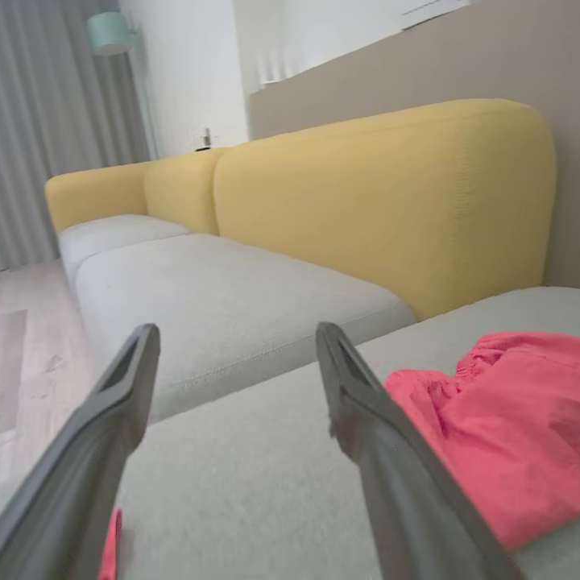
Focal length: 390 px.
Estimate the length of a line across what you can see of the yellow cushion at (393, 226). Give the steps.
Physical size ≈ 42.8 cm
Opposite edges: (372, 117), (408, 304)
Size in pixels = √((408 - 372)² + (304 - 117)²) = 190 px
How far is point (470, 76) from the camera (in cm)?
90.0
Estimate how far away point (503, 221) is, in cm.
72.2
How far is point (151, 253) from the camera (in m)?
1.308
